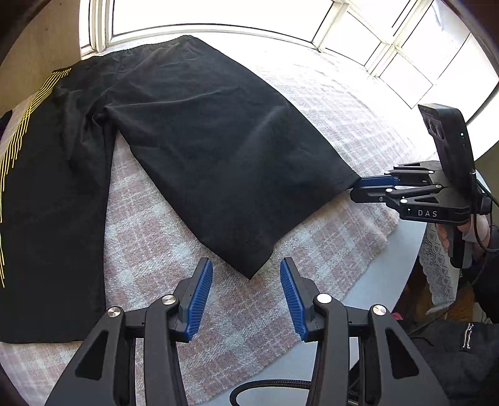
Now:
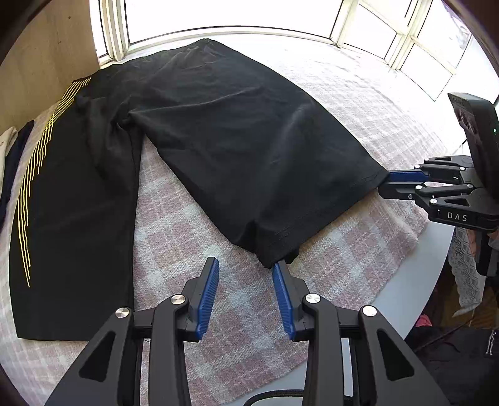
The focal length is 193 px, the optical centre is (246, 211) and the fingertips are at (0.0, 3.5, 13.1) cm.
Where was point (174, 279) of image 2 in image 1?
[144, 278]
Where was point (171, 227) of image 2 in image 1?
[140, 225]
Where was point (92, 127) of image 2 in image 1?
[67, 120]
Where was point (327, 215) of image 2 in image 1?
[297, 215]
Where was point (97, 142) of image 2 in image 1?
[71, 136]
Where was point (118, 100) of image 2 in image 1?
[95, 94]
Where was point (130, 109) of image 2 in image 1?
[106, 103]
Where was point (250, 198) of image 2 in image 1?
[218, 197]
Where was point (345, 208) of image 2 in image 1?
[313, 209]
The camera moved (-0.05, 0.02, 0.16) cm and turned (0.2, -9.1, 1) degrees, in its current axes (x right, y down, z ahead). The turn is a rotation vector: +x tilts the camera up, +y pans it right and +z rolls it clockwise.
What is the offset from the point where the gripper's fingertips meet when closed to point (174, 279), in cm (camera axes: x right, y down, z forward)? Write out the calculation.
Same point in image 1: (144, 278)
Lens distortion: too large to triangulate
Depth ≈ 12.0 cm
Right of the camera ≈ -4.9 cm
Down from the camera ≈ 4.6 cm
From the fingertips = (right, down, depth) − fingertips = (-4.9, 4.6, 12.0) − (0.0, 3.5, 13.1) = (-4.9, 1.1, -1.1) cm
Would the fingertips close on that exact spot? maybe
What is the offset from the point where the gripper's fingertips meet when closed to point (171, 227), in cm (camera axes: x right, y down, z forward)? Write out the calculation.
Same point in image 1: (140, 225)
Lens distortion: too large to triangulate
Depth ≈ 13.7 cm
Right of the camera ≈ -5.7 cm
Down from the camera ≈ 1.2 cm
From the fingertips = (right, down, depth) − fingertips = (-5.7, 1.2, 13.7) − (0.0, 3.5, 13.1) = (-5.7, -2.3, 0.6) cm
Would the fingertips close on that exact spot? no
